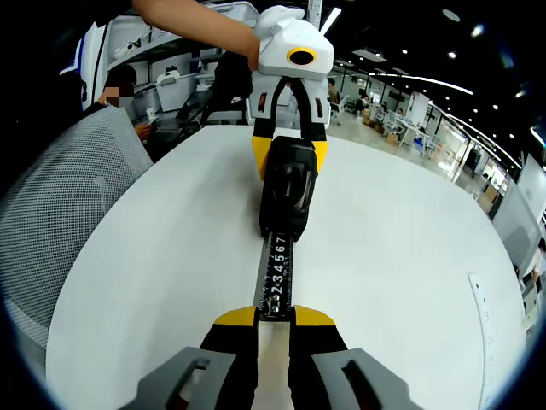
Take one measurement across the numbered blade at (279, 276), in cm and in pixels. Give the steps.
Physical size ~ 2.0 cm
Edge pixels: (265, 276), (291, 277)
Apparent size = sqrt((291 - 265)**2 + (277 - 276)**2) = 26 px
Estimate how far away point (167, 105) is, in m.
0.982
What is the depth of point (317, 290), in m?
0.142
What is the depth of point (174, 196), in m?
0.212
